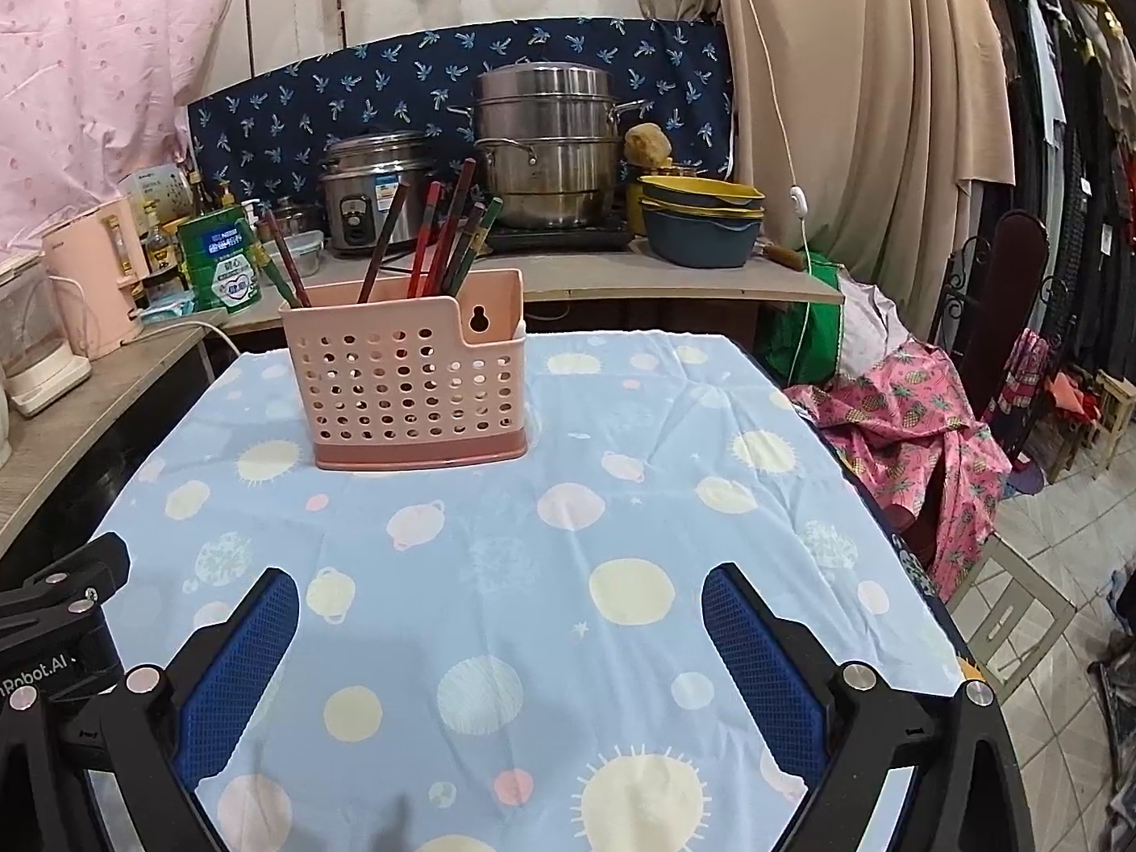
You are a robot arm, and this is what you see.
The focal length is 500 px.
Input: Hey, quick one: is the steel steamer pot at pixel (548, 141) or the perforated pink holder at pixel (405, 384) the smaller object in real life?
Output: the perforated pink holder
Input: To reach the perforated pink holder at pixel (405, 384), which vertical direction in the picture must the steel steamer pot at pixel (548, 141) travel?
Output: down
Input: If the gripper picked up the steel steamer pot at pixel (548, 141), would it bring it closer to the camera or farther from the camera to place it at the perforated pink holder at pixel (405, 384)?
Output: closer
